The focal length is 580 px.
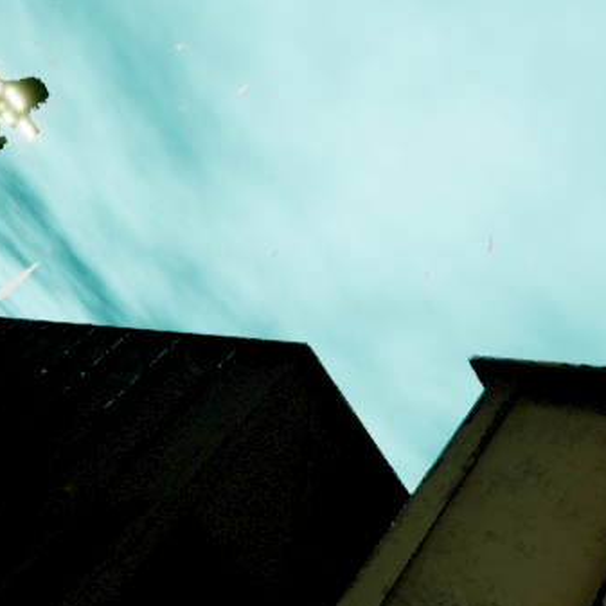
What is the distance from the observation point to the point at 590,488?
74.5 inches

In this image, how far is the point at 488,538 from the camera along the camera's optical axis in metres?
1.92

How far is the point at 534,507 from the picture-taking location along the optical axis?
75.9 inches

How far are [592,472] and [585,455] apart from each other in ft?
0.22

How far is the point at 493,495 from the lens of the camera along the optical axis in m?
2.04

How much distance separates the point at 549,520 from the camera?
73.6 inches

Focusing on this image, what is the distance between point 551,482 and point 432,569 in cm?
46

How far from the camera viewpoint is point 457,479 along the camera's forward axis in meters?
2.14

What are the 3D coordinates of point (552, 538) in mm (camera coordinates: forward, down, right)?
(1819, 666, 694)

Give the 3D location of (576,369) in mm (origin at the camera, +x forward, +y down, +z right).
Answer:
(2176, 219, 922)

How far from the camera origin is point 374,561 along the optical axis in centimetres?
203

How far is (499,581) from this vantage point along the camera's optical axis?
1790 millimetres

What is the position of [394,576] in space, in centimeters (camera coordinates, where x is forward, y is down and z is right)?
(195, 86, 27)

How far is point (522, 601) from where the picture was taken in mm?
1714
